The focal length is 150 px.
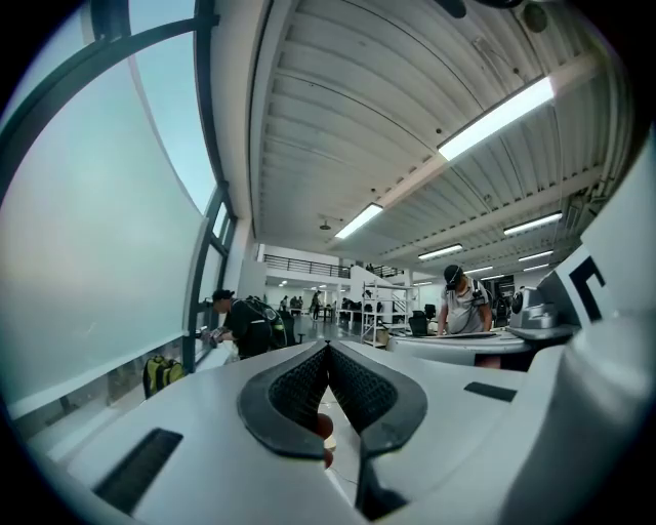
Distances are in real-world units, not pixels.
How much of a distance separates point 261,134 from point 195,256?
1.380 meters

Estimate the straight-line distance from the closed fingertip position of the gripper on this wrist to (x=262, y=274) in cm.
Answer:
256.7

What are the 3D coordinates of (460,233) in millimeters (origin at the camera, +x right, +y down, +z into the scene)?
(2738, -692, 2552)

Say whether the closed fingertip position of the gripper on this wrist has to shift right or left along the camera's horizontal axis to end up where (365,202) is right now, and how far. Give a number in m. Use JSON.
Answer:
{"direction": "right", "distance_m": 0.611}

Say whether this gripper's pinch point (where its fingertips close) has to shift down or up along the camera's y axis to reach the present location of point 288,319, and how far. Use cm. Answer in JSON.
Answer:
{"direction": "down", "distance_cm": 102.7}

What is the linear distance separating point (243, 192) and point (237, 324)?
5.385 feet

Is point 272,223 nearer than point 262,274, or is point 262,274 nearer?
point 262,274

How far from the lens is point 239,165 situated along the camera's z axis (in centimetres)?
135.3

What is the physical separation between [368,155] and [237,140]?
1.347 m

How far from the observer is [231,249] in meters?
2.278

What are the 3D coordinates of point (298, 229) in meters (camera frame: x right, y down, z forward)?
(-0.631, -0.863, 3.438)

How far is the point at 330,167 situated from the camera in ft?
5.622

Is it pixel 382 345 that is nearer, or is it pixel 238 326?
pixel 238 326

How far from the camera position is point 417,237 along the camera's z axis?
3352 millimetres

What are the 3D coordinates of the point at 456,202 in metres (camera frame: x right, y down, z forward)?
(2.107, -1.048, 1.972)

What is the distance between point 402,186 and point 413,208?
0.754 metres

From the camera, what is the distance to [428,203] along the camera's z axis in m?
2.151

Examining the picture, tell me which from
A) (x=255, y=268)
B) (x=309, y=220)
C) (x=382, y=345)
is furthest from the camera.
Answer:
(x=382, y=345)

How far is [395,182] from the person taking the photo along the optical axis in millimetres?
1823

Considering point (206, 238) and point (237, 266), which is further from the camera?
point (237, 266)

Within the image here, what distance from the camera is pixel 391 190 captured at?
6.445 feet

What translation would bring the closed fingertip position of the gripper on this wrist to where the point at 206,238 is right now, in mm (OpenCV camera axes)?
(-1282, -359, 1286)

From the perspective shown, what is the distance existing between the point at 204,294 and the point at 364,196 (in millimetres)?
2581

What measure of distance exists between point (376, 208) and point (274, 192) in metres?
1.553

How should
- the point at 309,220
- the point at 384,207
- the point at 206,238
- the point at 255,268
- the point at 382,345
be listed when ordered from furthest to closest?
the point at 382,345 → the point at 309,220 → the point at 255,268 → the point at 384,207 → the point at 206,238

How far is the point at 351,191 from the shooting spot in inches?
82.79

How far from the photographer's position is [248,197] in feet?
6.349
